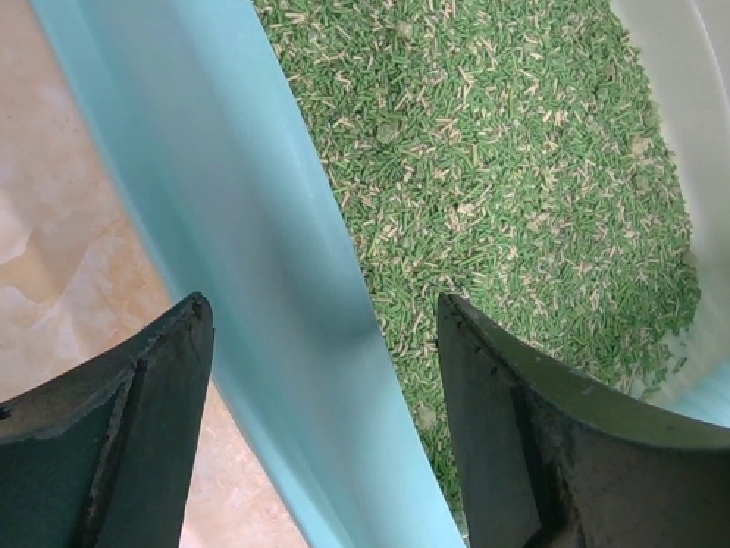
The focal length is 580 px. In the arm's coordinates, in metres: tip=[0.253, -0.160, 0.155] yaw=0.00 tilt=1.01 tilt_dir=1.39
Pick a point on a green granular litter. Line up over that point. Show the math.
Green granular litter: at (459, 58)
Where the gripper would land: (325, 309)
Error right in the image ≈ 0.101 m
Error up in the image ≈ 0.126 m
Image right, in the arm's axes = (cos(yaw), sin(yaw)) = (cos(0.00), sin(0.00)) = (1.000, 0.000)
Image up, in the arm's axes = (-sin(yaw), cos(yaw)) = (0.000, 1.000)
Move = error right · image right + error up · image up = 0.101 · (1.000, 0.000) + 0.126 · (0.000, 1.000) = (0.101, 0.126) m
Goal = tip + move = (0.253, -0.160) + (0.101, 0.126) = (0.354, -0.034) m
Distance to move = √(0.101² + 0.126²) = 0.161 m
Lined up to begin with (within 0.02 m)? 0.161 ≥ 0.02, so no
